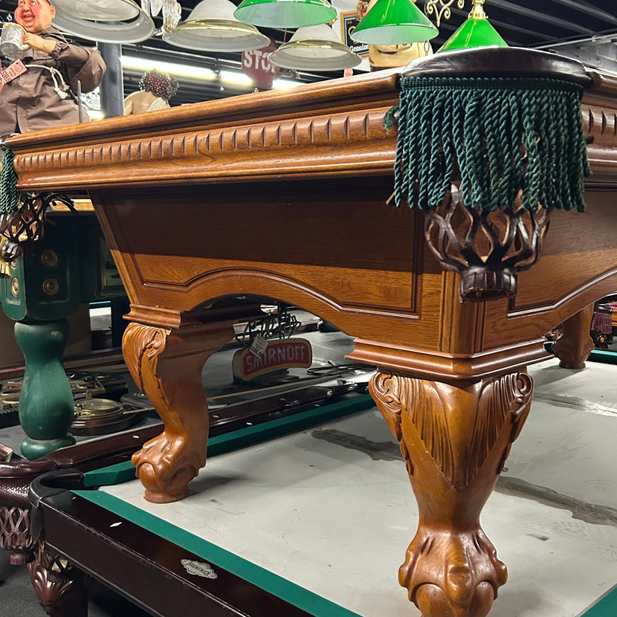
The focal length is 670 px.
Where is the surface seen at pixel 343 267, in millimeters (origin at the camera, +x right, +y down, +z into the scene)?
(46, -53, 885)

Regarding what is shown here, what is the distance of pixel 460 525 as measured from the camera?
2.66ft

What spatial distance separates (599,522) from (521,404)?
512 millimetres

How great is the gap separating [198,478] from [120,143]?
2.35ft

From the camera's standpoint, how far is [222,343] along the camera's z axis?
1346 mm

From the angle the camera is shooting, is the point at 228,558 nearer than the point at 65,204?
Yes

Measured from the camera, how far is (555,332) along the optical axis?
2572 mm

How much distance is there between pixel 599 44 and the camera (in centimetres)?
821

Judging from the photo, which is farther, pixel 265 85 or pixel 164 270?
pixel 265 85

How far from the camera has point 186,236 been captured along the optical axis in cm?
113

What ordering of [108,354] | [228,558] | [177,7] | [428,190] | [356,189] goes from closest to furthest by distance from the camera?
1. [428,190]
2. [356,189]
3. [228,558]
4. [108,354]
5. [177,7]

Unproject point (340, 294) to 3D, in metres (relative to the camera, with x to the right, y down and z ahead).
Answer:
(0.04, -0.02, 0.90)

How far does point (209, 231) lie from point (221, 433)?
2.34ft

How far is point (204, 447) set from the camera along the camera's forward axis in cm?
136

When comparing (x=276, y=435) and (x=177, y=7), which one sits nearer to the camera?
(x=276, y=435)

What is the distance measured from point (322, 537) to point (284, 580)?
0.56ft

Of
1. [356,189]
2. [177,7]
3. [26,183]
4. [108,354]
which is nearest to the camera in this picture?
[356,189]

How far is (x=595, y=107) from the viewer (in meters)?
0.70

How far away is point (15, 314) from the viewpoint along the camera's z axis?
5.30ft

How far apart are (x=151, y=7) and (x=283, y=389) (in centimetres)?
215

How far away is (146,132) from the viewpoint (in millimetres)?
981

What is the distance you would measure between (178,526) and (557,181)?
2.84ft

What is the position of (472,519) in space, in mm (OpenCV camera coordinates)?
(200, 257, 816)
